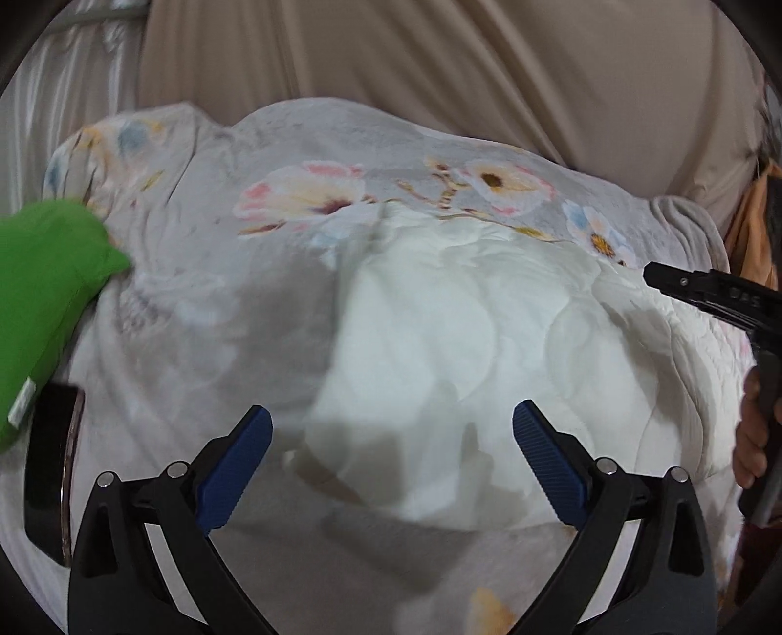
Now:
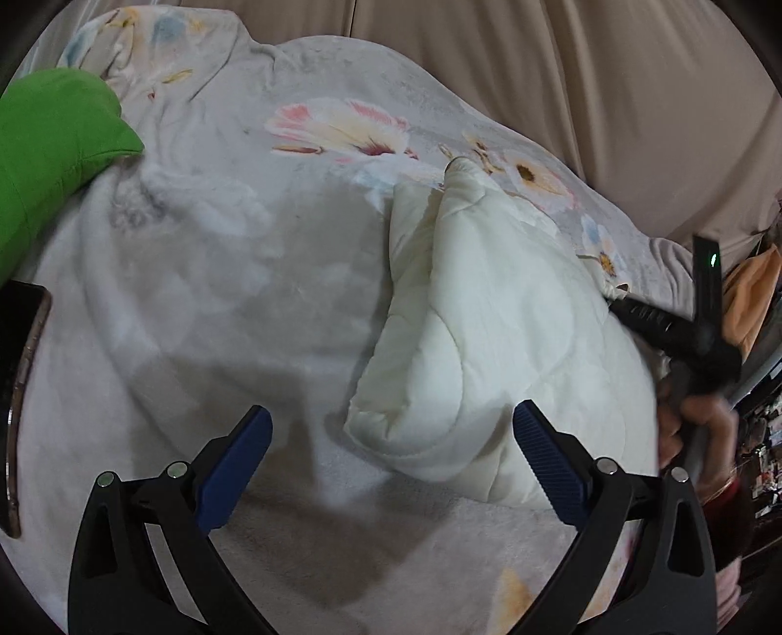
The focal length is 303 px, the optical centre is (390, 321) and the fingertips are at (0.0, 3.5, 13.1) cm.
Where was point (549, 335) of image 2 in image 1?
[460, 363]
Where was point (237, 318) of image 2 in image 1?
[215, 391]
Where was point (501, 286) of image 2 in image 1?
[398, 329]
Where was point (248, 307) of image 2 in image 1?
[222, 381]
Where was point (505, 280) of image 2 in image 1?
[403, 322]
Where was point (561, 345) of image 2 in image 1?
[477, 369]
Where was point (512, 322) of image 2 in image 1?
[410, 359]
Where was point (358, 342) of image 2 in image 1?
[308, 395]
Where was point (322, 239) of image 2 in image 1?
[280, 311]
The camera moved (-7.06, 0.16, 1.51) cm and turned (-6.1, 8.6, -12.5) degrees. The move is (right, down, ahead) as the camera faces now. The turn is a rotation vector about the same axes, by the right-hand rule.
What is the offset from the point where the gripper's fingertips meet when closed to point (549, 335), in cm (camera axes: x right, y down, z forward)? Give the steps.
Match in image 1: (460, 363)
Lens distortion: too large to triangulate
Depth: about 13.6 cm
Right of the camera: about 8.0 cm
Down from the camera: about 0.7 cm
Offset = (right, down, depth) - fingertips = (8.0, 0.7, 13.6) - (0.0, 3.5, 13.1) = (8.0, -2.8, 0.5) cm
Is that point where the fingertips would close? no
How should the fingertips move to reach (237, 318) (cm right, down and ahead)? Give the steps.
Match in image 1: (215, 391)
Lens distortion: too large to triangulate
Depth: about 14.8 cm
Right of the camera: about -8.2 cm
Down from the camera: about -0.2 cm
Offset = (right, down, depth) - fingertips = (-8.2, -0.2, 14.8) - (0.0, 3.5, 13.1) = (-8.2, -3.7, 1.7) cm
Is that point where the fingertips would close? no
